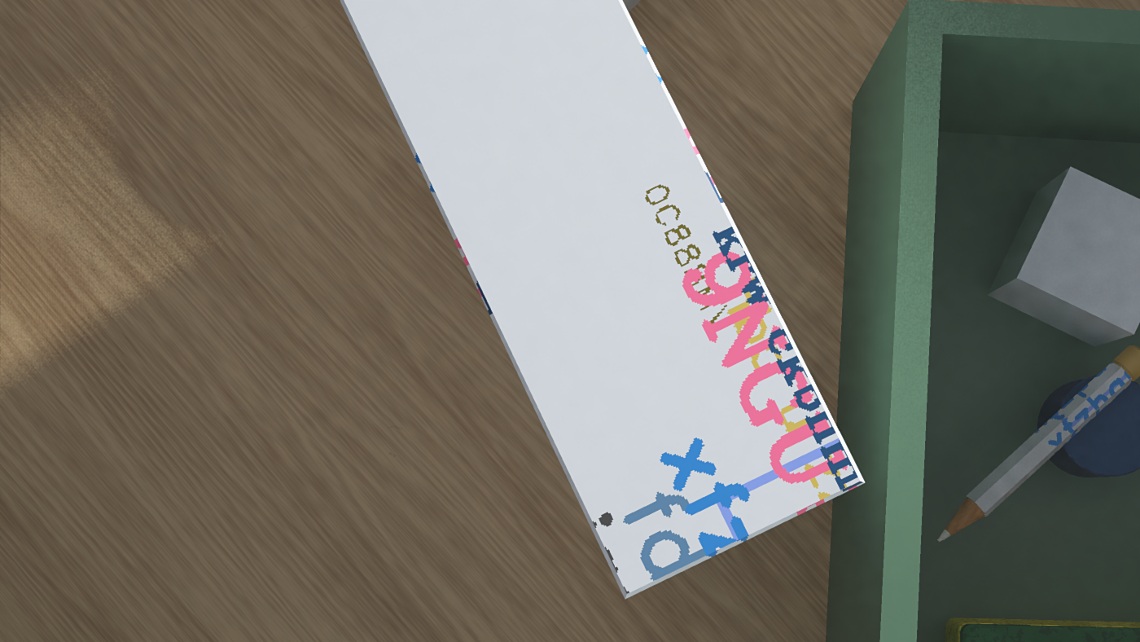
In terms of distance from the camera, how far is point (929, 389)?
0.55 meters

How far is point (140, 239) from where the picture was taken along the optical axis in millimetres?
576

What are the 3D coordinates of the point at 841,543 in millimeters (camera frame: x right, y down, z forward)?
(95, 78, 522)

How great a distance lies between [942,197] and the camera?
561 mm

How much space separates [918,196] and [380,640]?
0.26 metres

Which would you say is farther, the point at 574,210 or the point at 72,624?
the point at 72,624

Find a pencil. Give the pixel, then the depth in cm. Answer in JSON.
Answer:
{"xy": [1047, 440], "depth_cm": 51.3}

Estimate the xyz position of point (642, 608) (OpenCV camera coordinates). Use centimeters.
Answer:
(2.7, 10.7, 55.2)

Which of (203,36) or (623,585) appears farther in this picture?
(203,36)

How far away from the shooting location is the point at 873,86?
516mm

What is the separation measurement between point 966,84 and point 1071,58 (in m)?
0.04

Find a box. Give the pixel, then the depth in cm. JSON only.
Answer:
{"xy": [609, 274], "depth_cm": 30.2}

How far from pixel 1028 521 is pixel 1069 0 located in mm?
200

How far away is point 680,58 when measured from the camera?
1.887 feet

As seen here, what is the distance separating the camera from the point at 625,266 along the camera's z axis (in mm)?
302

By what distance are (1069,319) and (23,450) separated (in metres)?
0.39

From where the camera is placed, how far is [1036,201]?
0.55m

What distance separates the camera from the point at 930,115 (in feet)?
1.47

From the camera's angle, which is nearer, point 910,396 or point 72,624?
point 910,396
